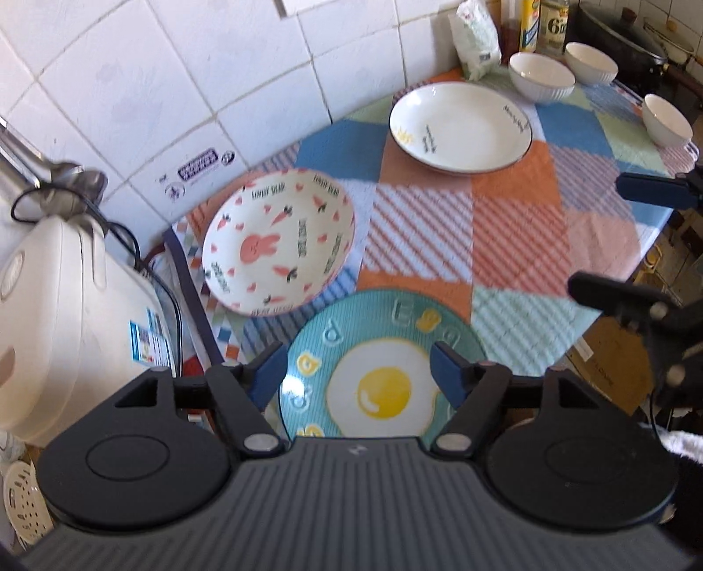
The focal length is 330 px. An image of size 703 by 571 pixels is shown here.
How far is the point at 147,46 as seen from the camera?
0.243 meters

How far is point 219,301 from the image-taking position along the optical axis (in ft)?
1.124

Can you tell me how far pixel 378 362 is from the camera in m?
0.308

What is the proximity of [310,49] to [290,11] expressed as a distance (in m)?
0.069

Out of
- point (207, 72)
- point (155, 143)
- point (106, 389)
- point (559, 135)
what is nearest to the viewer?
point (106, 389)

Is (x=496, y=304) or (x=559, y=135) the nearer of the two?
(x=496, y=304)

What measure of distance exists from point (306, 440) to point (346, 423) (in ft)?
0.820

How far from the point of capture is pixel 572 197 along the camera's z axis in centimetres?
35.0

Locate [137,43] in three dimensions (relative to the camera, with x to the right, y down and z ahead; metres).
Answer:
(-0.237, -0.248, 0.232)

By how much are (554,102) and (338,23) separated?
37.3 cm

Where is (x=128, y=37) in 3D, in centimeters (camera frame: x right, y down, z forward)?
(-24.4, -25.2, 21.8)

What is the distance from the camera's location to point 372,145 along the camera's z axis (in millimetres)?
442

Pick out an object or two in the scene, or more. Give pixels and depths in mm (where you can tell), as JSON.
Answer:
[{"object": "white rice cooker", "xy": [66, 316]}, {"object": "table", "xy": [519, 245], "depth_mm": 339}, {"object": "bunny bowl", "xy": [278, 242], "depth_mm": 395}, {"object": "bottles", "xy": [542, 24], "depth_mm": 438}, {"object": "teal egg plate", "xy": [374, 351], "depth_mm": 313}, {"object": "white plate", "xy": [462, 128], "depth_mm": 415}]

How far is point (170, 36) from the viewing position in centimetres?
25.0

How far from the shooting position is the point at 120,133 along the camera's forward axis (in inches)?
11.79

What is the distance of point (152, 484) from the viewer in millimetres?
41

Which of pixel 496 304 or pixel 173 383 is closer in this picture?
pixel 173 383

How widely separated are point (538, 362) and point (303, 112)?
44.1 cm
